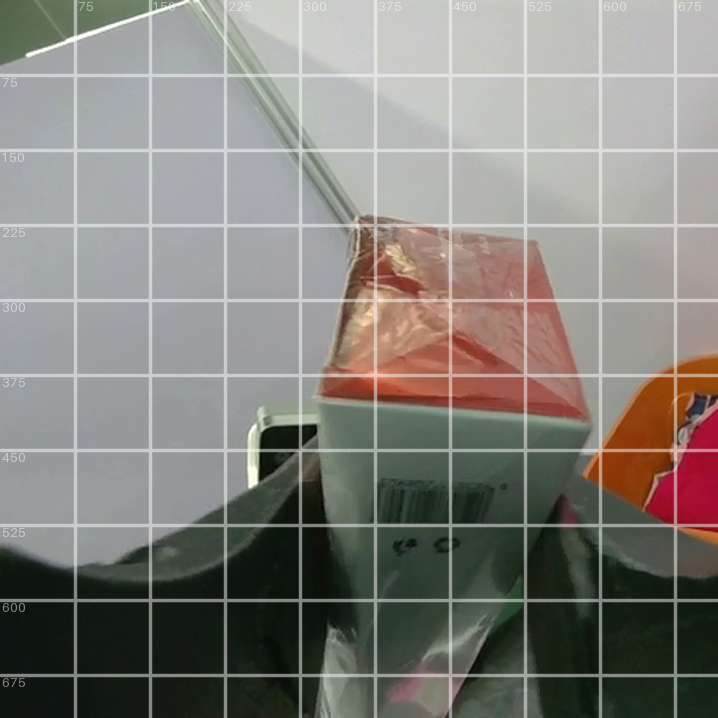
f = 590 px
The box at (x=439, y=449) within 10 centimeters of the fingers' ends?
Yes

